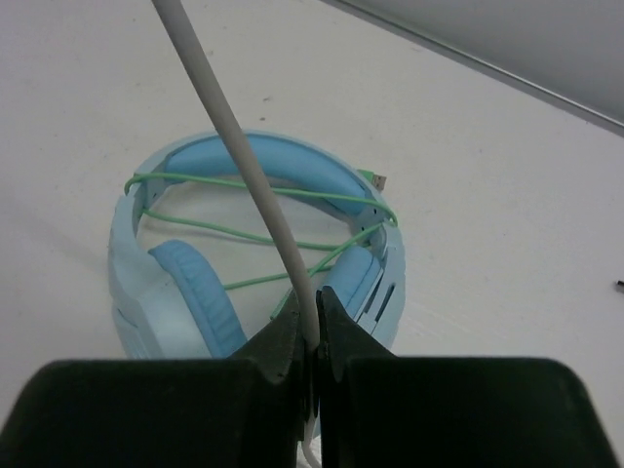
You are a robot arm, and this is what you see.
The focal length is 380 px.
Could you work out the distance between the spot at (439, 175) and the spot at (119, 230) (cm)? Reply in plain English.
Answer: It comes to 27.7 centimeters.
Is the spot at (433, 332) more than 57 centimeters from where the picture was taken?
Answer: No
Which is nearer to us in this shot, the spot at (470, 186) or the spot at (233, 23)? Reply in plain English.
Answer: The spot at (470, 186) is nearer.
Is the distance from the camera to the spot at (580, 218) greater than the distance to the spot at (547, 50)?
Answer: No
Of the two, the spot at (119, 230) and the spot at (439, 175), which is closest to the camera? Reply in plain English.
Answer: The spot at (119, 230) is nearer.
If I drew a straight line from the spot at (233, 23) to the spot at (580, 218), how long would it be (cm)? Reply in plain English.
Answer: About 42.0 centimeters apart.
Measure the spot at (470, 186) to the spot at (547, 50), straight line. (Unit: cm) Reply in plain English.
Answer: ~23.9 centimeters
